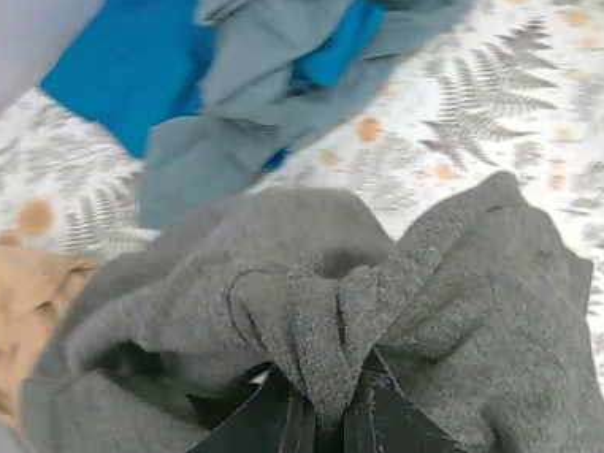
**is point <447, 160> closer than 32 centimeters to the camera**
No.

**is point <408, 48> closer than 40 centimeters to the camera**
No.

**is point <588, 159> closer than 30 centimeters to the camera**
No.

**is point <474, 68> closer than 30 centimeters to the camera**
No.

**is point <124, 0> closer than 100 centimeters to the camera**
Yes.

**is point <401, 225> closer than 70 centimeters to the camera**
Yes.

